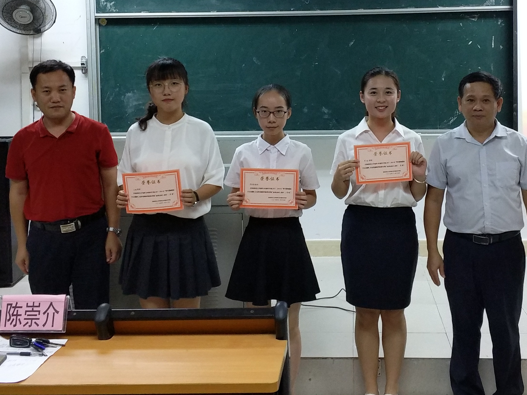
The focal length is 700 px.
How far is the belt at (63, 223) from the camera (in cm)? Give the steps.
Edge pixels: (30, 224), (105, 211)
Physical size: about 35.9 cm
Size in the image = sqrt((105 - 30)^2 + (224 - 211)^2) = 76 px
Depth = focal length * physical size / size in the image = 700 * 35.9 / 76 = 330.7 cm
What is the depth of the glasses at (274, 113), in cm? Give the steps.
Edge pixels: (255, 112), (288, 112)
Physical size: about 15.2 cm
Size in the image = 288 - 255 = 33 px
Depth = focal length * physical size / size in the image = 700 * 15.2 / 33 = 322.4 cm
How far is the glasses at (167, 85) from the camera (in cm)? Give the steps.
Edge pixels: (149, 87), (185, 85)
Physical size: about 16.6 cm
Size in the image = sqrt((185 - 149)^2 + (87 - 85)^2) = 36 px
Depth = focal length * physical size / size in the image = 700 * 16.6 / 36 = 322.8 cm
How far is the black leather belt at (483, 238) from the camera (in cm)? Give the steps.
Edge pixels: (447, 232), (520, 233)
Physical size: about 33.2 cm
Size in the image = sqrt((520 - 447)^2 + (233 - 232)^2) = 73 px
Depth = focal length * physical size / size in the image = 700 * 33.2 / 73 = 318.4 cm
